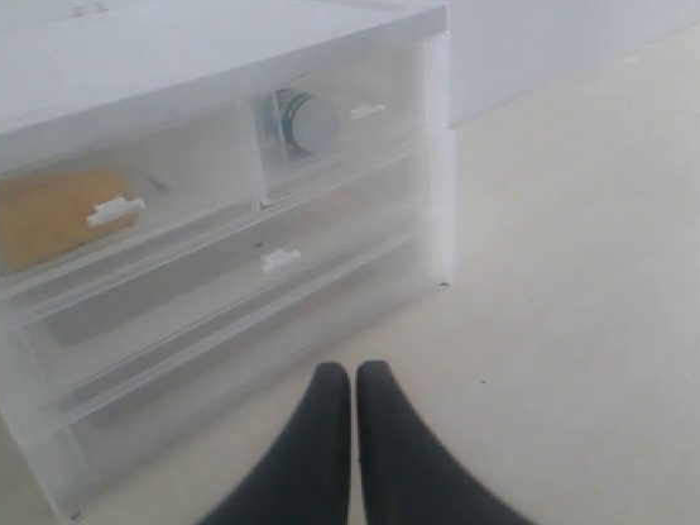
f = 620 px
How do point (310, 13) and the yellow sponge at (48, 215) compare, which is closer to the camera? The yellow sponge at (48, 215).
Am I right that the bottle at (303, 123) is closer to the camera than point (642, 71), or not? Yep.
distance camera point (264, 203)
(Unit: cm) Approximately 39.6 centimeters.
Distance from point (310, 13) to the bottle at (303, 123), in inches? Approximately 4.5 inches.
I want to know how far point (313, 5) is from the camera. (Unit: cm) Approximately 47.8 centimeters.
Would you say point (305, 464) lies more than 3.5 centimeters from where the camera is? Yep.
